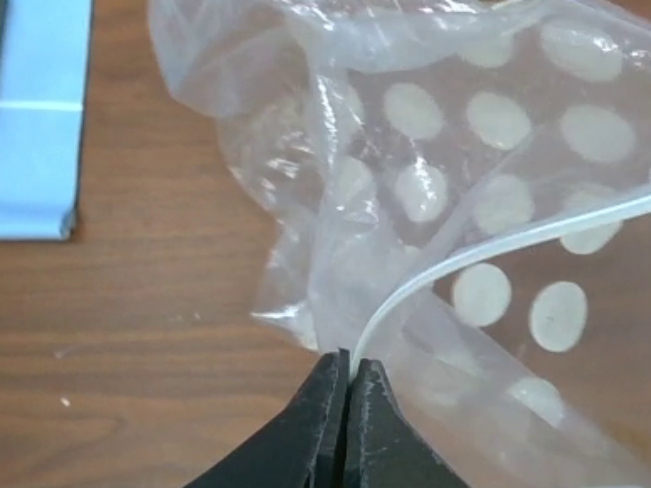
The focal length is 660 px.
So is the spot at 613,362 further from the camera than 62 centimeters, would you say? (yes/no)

No

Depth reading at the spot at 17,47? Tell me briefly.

39.2 centimeters or so.

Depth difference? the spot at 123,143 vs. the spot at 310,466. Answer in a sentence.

That's about 29.8 centimeters.

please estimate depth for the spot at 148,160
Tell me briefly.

38.0 centimeters.

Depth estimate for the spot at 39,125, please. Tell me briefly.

Roughly 38.6 centimeters from the viewpoint.

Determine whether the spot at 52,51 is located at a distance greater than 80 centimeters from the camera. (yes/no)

No

